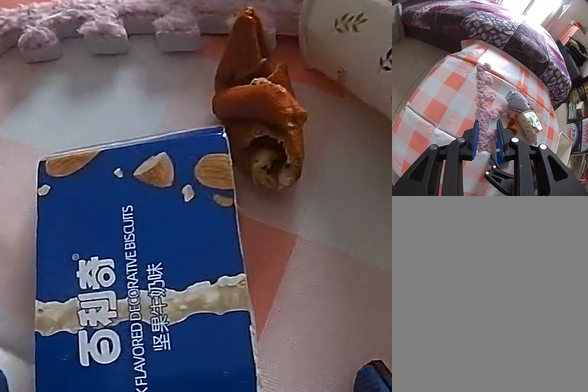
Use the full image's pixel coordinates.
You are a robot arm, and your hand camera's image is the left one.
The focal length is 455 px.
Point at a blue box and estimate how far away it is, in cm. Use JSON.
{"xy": [144, 311], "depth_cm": 10.7}
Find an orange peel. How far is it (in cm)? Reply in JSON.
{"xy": [260, 112], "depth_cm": 12.2}
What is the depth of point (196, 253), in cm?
11.1
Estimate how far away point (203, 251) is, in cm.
11.1
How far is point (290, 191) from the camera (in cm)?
13.6
